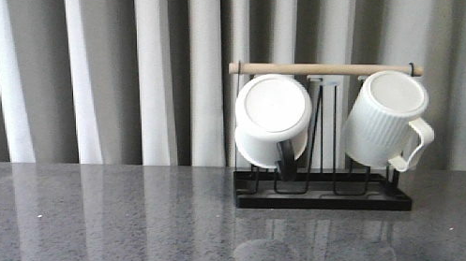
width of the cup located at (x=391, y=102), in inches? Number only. 3.8
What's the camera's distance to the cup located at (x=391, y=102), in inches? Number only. 20.4
